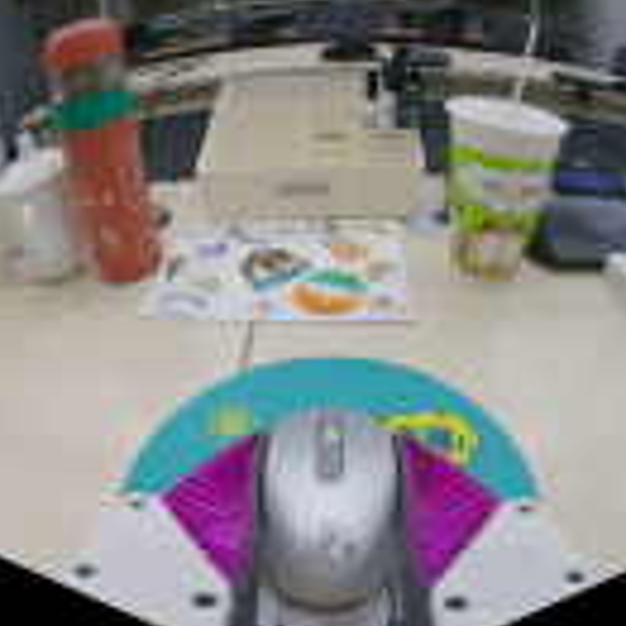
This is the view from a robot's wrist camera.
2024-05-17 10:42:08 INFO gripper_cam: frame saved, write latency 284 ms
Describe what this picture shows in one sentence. A gripper with purple ridged fingers holds a silver computer mouse over a teal mat on a pale desk, with a red bottle, a white mug, a sheet of colourful stickers, a divided box and a paper cup with a straw behind it.
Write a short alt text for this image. A gripper and a silver mouse on a pale desk with drinkware, a sticker sheet and a divided box.
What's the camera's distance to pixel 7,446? around 21.4 cm
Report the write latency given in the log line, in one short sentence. The write latency was 284 ms.
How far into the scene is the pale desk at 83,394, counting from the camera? around 25.2 cm
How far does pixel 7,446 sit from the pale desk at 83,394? around 7.4 cm
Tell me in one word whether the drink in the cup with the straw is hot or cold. Unknown
